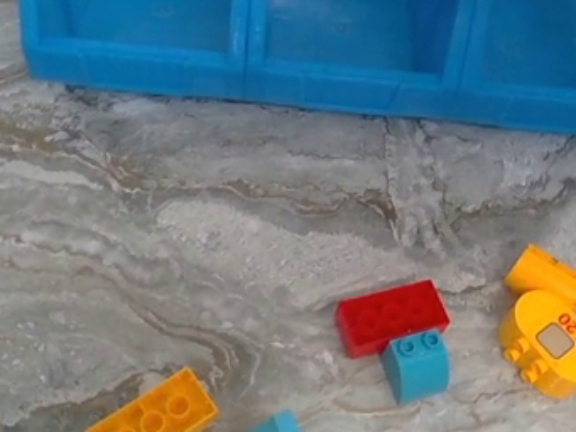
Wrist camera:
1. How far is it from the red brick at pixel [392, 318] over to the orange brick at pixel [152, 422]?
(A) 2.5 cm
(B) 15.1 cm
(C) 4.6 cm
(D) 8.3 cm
B
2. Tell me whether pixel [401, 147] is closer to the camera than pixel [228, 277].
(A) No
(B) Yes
A
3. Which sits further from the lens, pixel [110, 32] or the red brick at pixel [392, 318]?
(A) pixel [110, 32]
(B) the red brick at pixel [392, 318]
A
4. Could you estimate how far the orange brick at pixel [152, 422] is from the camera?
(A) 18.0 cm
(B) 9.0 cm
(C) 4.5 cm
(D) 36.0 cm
D
